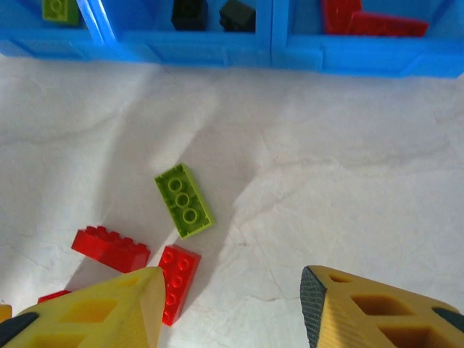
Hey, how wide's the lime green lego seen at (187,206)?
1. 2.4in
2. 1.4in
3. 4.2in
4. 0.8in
2
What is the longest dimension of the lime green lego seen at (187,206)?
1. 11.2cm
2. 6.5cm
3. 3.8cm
2
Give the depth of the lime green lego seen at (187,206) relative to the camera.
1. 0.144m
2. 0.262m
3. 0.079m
2
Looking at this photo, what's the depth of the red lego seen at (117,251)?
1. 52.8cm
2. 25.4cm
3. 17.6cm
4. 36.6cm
2
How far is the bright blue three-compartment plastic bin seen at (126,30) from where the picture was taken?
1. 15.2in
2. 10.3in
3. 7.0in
2
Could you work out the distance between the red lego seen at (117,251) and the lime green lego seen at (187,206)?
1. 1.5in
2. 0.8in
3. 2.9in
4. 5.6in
3
